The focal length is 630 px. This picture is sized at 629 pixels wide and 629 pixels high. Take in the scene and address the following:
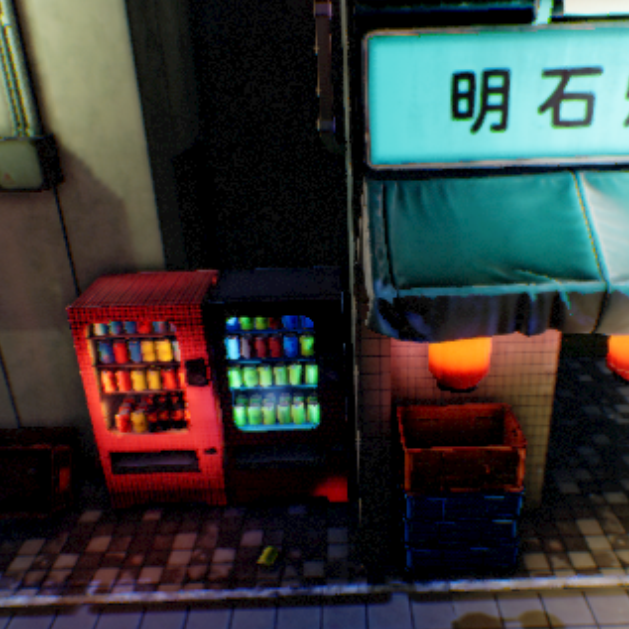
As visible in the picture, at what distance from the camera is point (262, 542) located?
5.60m

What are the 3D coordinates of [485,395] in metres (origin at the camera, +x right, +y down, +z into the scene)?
(1.46, 0.70, 5.30)

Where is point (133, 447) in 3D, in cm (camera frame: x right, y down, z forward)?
(-163, 123, 584)

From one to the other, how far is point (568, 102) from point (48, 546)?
5499mm

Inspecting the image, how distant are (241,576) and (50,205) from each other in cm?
372

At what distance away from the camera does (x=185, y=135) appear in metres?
7.14

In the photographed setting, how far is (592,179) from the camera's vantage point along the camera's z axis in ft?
12.5

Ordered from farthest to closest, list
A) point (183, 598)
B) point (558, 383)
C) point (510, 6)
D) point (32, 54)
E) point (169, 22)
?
point (558, 383) > point (169, 22) > point (32, 54) > point (183, 598) > point (510, 6)

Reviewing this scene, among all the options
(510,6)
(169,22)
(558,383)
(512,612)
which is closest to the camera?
(510,6)

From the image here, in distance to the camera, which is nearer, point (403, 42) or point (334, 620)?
point (403, 42)

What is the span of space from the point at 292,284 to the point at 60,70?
2.63 m

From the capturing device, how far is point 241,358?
567 centimetres

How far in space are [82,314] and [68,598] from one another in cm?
230

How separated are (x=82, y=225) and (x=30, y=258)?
0.63m

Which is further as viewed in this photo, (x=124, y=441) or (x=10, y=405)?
(x=10, y=405)

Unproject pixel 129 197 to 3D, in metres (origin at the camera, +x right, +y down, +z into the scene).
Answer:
(-1.67, -1.05, 5.95)

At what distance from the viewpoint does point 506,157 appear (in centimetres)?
382

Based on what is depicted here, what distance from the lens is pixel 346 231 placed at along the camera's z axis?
28.2ft

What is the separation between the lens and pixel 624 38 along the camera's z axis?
11.6 feet

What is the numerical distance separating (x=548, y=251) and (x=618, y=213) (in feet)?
1.68

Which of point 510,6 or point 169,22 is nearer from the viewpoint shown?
point 510,6

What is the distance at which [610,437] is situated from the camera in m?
6.76

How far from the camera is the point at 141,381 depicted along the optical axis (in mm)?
5729
